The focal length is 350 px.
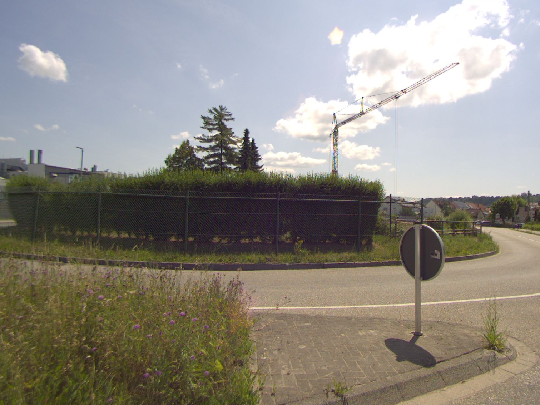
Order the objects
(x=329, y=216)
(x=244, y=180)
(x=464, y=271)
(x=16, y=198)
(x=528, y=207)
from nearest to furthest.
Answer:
(x=464, y=271) < (x=244, y=180) < (x=329, y=216) < (x=16, y=198) < (x=528, y=207)

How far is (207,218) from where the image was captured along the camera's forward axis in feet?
41.7

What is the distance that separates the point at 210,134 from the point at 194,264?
51.6 m

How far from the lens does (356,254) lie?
11.2 meters

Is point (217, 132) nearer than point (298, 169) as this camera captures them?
No

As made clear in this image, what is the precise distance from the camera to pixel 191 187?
12.4 meters

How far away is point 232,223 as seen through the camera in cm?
1270

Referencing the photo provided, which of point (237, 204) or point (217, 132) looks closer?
point (237, 204)

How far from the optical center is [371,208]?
45.9ft

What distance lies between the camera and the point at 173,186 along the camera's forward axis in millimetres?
12631

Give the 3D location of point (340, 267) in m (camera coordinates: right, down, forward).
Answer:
(1.97, 1.75, 9.67)

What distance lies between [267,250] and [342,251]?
8.27 feet

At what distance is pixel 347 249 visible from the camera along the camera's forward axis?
12.0m

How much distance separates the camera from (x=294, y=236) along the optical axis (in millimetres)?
13111

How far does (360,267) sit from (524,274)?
4026mm

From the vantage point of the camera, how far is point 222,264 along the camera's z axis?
32.8 feet

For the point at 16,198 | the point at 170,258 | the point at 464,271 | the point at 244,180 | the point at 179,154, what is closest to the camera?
the point at 464,271

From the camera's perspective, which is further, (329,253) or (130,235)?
(130,235)

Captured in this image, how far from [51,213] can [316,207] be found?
10.6m

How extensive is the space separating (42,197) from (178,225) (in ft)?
21.6

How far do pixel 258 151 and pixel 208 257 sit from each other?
5167 cm

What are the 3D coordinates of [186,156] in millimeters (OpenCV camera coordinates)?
(-13123, -6959, 56155)

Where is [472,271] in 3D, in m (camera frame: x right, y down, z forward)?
(5.36, 1.75, 9.01)
